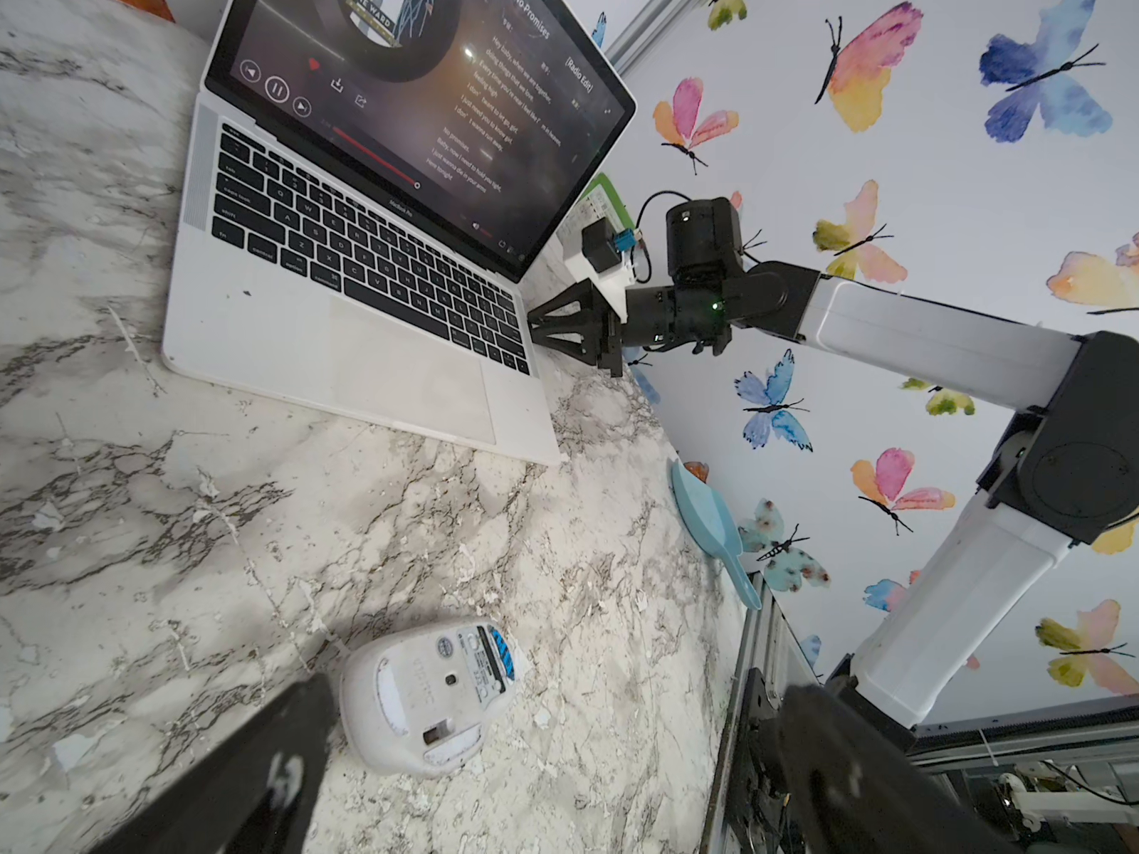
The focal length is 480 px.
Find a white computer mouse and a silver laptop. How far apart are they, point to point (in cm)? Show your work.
White computer mouse: at (426, 686), depth ~ 23.6 cm
Silver laptop: at (401, 134), depth ~ 38.3 cm
Difference in the image plane ~ 34.6 cm
Depth difference = 38.3 - 23.6 = 14.7 cm
Distance = sqrt(difference in the image plane**2 + depth difference**2) = sqrt(34.6**2 + 14.7**2) = 37.6 cm
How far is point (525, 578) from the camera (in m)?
0.368
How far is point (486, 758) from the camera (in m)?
0.283
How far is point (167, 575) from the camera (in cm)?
20.4
